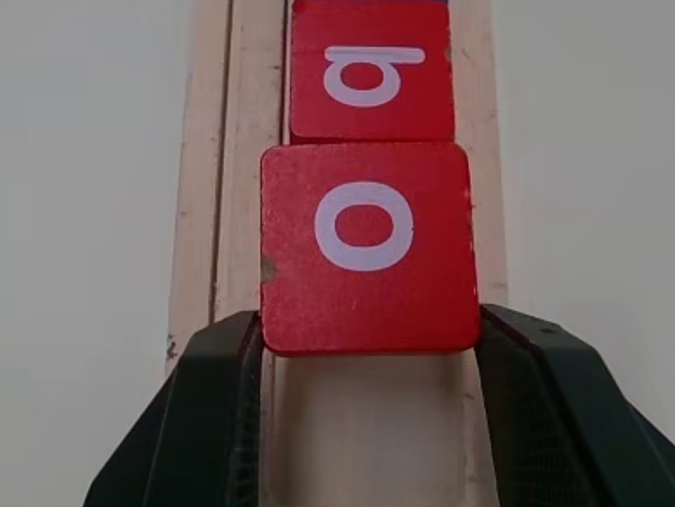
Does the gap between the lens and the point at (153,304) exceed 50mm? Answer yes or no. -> yes
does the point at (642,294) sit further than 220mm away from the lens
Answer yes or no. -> no
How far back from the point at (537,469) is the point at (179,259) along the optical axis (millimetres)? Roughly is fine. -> 43
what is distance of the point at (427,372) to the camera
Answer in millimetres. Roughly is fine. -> 111
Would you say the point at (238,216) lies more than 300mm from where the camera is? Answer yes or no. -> no
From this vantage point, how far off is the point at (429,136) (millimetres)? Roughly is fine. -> 113
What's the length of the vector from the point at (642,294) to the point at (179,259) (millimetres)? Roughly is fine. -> 83
